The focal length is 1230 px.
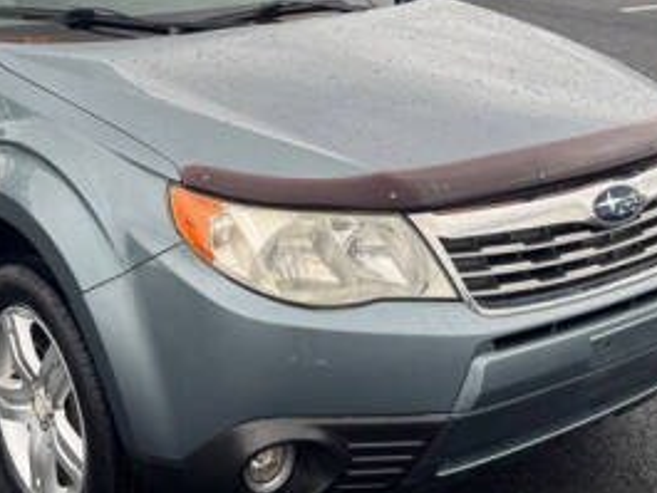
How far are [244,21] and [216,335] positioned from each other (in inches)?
54.4

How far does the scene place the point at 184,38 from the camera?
135 inches

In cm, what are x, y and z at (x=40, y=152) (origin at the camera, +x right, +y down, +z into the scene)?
(-70, -23, 294)

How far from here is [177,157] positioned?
8.83ft

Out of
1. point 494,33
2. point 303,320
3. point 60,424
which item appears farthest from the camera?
point 494,33

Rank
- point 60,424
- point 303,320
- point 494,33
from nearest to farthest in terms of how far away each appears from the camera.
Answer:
1. point 303,320
2. point 60,424
3. point 494,33

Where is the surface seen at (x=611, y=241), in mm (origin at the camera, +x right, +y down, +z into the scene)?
(634, -14, 2859)

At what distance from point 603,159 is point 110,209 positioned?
1.12 meters

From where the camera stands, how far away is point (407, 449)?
8.70 ft

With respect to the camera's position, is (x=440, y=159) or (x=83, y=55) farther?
(x=83, y=55)

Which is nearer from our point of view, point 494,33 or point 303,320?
point 303,320

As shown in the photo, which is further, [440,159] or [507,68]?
[507,68]

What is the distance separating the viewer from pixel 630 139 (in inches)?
116

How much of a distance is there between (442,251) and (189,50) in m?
1.06

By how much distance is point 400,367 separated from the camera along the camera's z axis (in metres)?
2.57

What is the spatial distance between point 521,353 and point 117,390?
88 cm

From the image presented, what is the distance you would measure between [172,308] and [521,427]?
2.70 ft

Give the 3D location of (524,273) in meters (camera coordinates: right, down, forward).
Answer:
(0.42, 0.06, 2.71)

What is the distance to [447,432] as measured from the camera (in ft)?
8.67

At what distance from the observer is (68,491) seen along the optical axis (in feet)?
10.5

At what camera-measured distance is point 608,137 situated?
9.56 ft

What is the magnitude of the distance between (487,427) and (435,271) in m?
0.37

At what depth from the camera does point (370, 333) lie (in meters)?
2.55
